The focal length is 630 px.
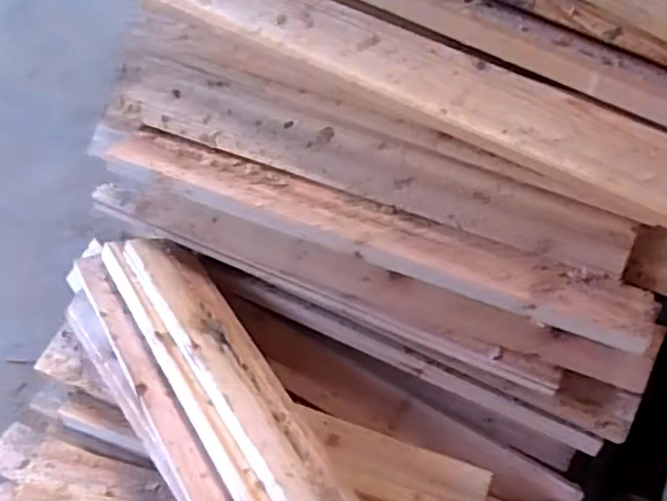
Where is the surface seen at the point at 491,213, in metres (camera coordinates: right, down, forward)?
(0.142, -0.030, 0.563)

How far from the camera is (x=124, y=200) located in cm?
68.3

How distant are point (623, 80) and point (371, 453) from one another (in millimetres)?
400

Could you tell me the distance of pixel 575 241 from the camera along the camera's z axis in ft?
1.79

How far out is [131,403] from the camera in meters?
0.61

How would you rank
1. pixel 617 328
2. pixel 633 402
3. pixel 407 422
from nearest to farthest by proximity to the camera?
pixel 617 328 → pixel 633 402 → pixel 407 422

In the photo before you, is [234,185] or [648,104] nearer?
[648,104]

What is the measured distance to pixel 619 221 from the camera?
0.54 m

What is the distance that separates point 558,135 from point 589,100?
0.135 feet

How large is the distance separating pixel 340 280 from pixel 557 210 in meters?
0.20

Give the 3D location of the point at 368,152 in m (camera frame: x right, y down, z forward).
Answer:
(0.034, -0.086, 0.589)

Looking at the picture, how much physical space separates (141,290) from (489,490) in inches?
15.09

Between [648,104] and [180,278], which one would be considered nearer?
[648,104]

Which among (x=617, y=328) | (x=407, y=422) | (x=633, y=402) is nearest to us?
(x=617, y=328)

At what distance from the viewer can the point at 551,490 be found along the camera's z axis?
0.59 meters

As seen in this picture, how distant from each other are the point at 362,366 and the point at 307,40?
0.32 metres

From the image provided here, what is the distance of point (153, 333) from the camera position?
587mm

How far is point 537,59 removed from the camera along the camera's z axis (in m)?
0.52

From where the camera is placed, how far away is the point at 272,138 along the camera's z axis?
60.4 centimetres

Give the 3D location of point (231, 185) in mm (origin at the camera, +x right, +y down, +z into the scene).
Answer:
(-90, -55, 591)

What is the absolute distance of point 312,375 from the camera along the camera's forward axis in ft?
2.19

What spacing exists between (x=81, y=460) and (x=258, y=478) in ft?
0.81

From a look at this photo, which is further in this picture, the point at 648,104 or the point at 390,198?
the point at 390,198
